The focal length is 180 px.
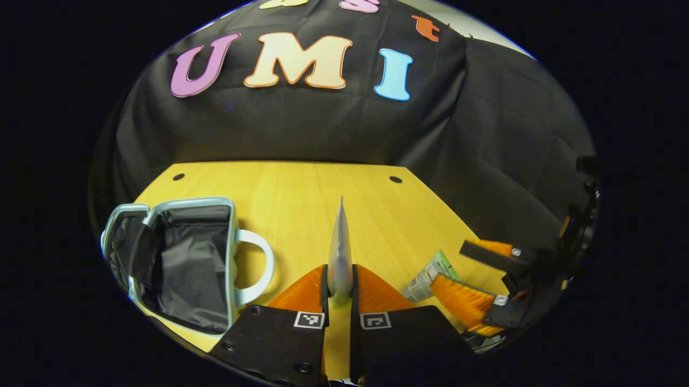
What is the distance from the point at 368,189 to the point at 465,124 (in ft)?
2.061

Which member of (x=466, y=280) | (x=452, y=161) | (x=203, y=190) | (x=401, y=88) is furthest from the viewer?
(x=452, y=161)

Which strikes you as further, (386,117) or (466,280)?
(386,117)

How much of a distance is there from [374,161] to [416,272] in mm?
559

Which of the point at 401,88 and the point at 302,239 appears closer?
the point at 302,239

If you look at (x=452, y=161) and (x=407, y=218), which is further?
(x=452, y=161)

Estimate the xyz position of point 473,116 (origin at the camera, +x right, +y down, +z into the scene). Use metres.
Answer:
(0.608, -0.425, 0.549)

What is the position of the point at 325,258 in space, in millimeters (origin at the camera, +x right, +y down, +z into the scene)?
(-33, 129, 292)

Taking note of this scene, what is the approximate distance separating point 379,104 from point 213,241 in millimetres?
689

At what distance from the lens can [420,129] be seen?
66.2 cm

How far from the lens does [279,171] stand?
1.776 ft

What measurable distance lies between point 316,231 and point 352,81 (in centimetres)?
55.8

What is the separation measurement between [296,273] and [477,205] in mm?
840

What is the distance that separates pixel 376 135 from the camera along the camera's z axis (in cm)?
64.0

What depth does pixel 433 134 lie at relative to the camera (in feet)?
2.283

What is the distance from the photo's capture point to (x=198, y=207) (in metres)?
0.245

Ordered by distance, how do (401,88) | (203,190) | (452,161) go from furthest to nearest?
(452,161)
(401,88)
(203,190)

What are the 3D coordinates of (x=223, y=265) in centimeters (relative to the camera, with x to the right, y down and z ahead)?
(-20.4, 13.3, 21.5)

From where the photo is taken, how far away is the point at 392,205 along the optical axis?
0.477m

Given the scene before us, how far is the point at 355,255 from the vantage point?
12.18 inches

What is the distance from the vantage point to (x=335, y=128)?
0.583 m

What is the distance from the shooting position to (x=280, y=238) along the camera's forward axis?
0.313 meters

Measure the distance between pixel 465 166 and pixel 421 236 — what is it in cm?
57.6
